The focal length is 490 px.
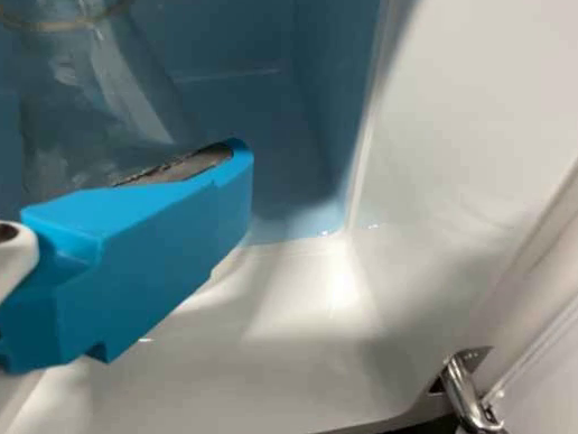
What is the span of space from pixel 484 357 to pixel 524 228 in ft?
0.20

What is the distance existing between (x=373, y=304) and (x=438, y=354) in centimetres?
5.3

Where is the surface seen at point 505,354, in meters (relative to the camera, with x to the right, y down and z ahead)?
(0.059, 0.038, 0.134)

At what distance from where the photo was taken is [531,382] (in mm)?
128

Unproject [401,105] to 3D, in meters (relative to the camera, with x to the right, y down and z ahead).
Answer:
(0.034, -0.033, 0.147)

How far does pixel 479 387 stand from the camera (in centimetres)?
14.9

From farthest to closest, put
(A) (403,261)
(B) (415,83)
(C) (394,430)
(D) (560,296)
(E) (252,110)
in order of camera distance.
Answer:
(E) (252,110) > (C) (394,430) > (A) (403,261) > (B) (415,83) > (D) (560,296)

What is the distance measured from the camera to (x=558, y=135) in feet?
0.28

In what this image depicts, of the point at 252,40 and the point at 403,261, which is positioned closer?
the point at 403,261

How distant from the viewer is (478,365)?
14.6 centimetres

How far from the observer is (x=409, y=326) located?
166 millimetres

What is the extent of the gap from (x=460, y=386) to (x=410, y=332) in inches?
0.90

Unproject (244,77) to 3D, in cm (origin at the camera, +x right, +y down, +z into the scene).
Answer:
(-2.7, -8.6, 30.2)

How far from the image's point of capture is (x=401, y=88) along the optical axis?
0.14 meters

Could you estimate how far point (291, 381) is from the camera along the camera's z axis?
0.611 ft

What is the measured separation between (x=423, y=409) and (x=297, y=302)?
6.4cm

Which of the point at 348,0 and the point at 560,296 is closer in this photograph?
the point at 560,296

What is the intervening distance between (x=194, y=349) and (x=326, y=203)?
0.09 m

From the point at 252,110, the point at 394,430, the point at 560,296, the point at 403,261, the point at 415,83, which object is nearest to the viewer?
the point at 560,296

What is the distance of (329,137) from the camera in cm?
23.3

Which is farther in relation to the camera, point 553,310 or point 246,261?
point 246,261

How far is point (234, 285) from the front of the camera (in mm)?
213

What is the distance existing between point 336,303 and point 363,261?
0.02 metres
